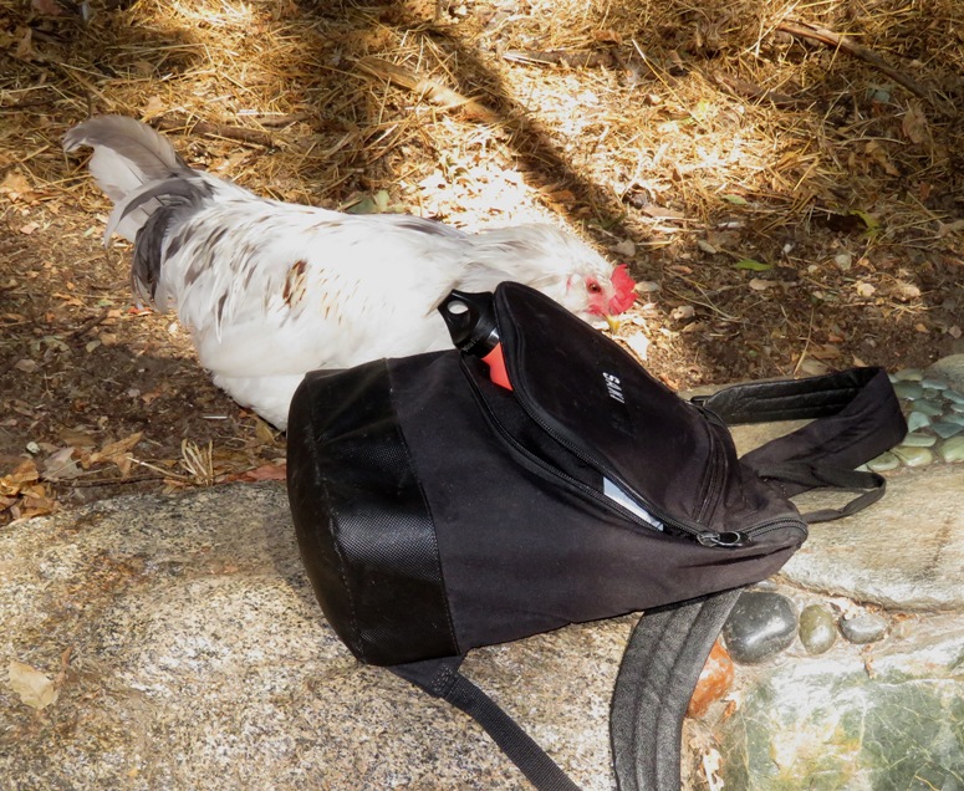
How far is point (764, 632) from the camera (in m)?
2.027
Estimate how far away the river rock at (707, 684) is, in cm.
197.7
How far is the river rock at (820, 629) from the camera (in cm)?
204.7
